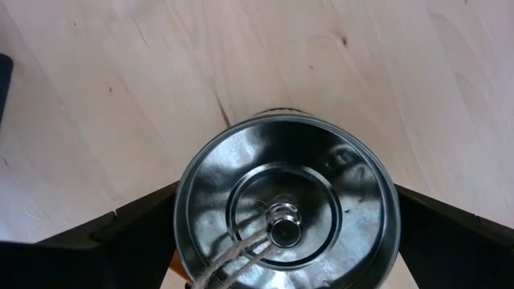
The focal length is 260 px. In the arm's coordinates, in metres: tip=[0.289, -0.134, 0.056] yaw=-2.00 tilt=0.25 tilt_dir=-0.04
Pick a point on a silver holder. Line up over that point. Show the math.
Silver holder: at (286, 201)
Going straight down, the gripper lands at: (283, 192)
Offset right in the picture ≈ 0.001 m
Offset up in the picture ≈ 0.004 m
Picture right, in the arm's axes = (cos(yaw), sin(yaw)) = (cos(-2.00), sin(-2.00)) = (-0.416, -0.909)
Picture up, in the arm's axes = (-sin(yaw), cos(yaw)) = (0.909, -0.416)
Move = offset right × picture right + offset up × picture up = 0.001 × (-0.416, -0.909) + 0.004 × (0.909, -0.416) = (0.003, -0.003) m
Goal = tip + move = (0.289, -0.134) + (0.003, -0.003) = (0.292, -0.137) m
Length of the move = √(0.003² + (-0.003)²) = 0.004 m
Lined up already (within 0.02 m)? 0.004 < 0.02, so yes
